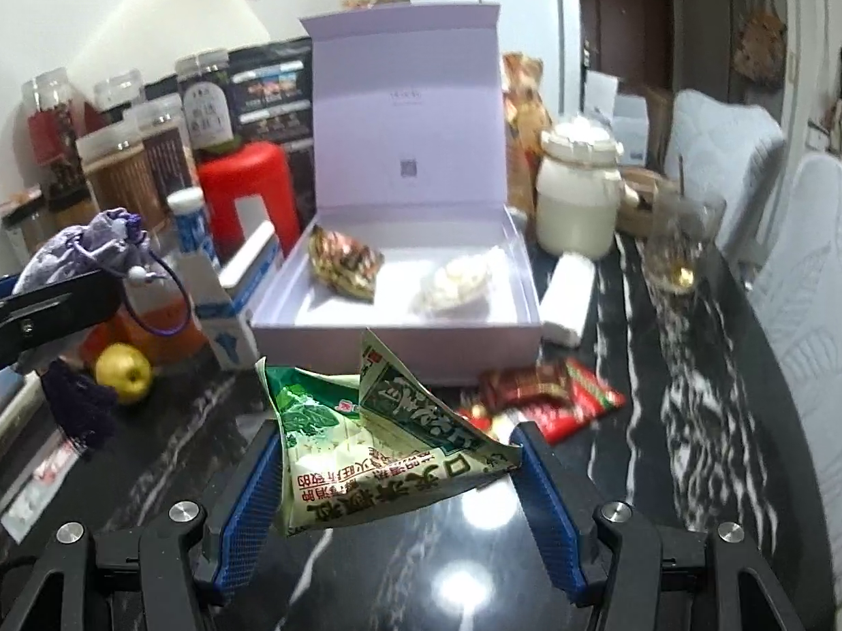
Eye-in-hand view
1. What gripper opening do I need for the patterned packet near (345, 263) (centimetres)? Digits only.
7.7
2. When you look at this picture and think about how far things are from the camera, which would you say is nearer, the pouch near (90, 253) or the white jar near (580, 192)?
pouch
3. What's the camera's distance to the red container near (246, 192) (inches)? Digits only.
15.0
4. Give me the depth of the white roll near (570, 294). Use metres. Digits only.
0.375
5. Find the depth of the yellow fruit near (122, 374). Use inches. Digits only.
11.8
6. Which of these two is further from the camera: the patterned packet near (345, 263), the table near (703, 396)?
patterned packet
